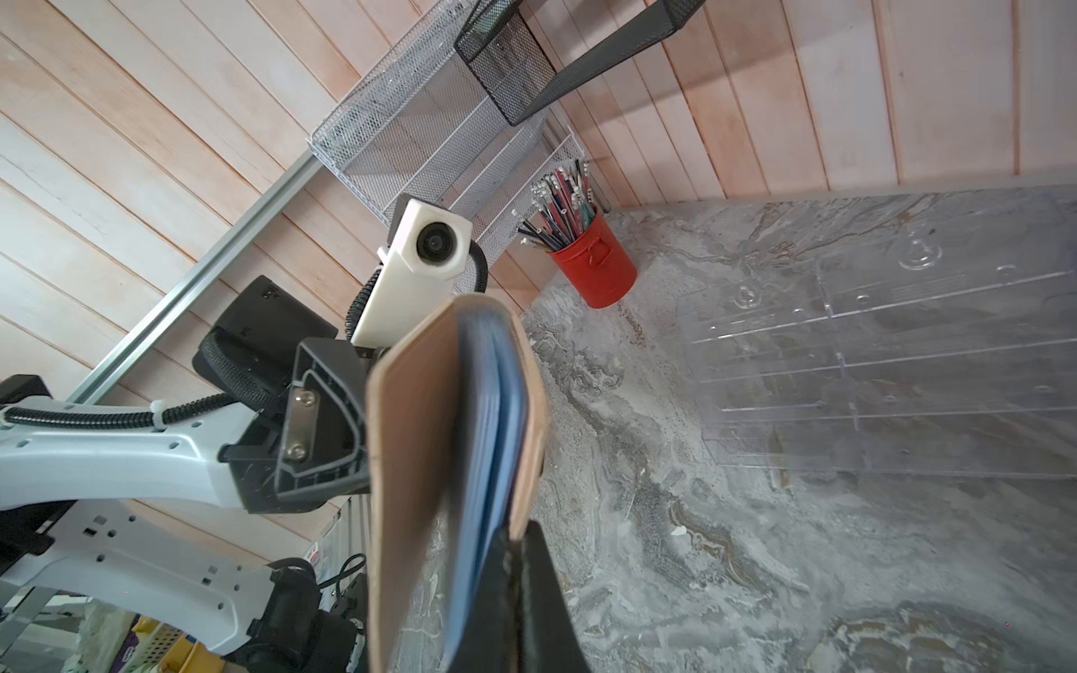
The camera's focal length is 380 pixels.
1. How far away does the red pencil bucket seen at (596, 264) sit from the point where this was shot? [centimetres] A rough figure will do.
53 centimetres or so.
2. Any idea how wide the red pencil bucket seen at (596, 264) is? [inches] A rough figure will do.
Roughly 3 inches.
